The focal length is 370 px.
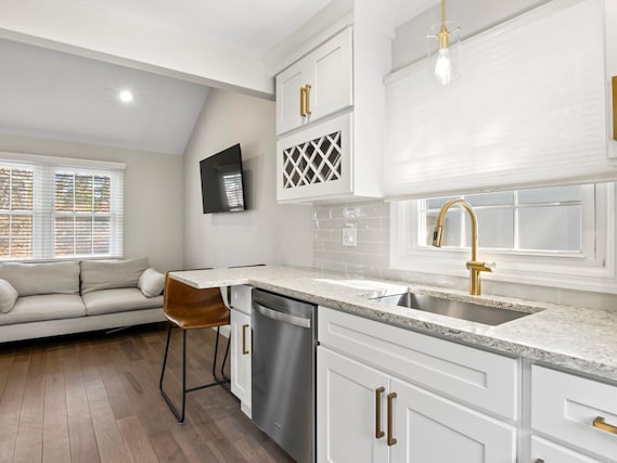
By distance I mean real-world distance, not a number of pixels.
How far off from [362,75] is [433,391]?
160cm

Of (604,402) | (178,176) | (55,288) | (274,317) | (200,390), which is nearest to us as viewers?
(604,402)

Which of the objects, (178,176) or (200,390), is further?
(178,176)

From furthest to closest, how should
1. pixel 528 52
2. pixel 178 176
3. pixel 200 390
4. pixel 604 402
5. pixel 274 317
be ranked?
1. pixel 178 176
2. pixel 200 390
3. pixel 274 317
4. pixel 528 52
5. pixel 604 402

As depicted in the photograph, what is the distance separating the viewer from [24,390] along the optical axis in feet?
8.75

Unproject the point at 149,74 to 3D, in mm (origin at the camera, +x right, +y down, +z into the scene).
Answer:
(-1783, -1756, 4077)

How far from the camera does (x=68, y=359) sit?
3330 millimetres

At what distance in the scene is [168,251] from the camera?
5303 mm

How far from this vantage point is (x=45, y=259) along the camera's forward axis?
4475 mm

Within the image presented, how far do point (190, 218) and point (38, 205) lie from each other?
5.91 feet

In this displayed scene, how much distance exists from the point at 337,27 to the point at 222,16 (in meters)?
0.71

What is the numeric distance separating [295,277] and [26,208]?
13.1 feet

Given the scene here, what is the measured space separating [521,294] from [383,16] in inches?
63.5

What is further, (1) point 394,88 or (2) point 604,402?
(1) point 394,88

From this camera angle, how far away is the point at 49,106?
162 inches

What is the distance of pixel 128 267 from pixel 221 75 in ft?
10.2

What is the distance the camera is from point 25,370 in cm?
306

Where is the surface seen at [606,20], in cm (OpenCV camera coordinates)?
(84, -60, 108)

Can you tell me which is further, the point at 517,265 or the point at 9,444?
the point at 9,444

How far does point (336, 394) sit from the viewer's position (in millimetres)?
1581

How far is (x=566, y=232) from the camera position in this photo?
157 cm

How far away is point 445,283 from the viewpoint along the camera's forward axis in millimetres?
1909

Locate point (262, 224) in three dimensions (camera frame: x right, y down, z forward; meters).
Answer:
(-0.43, -0.06, 3.45)
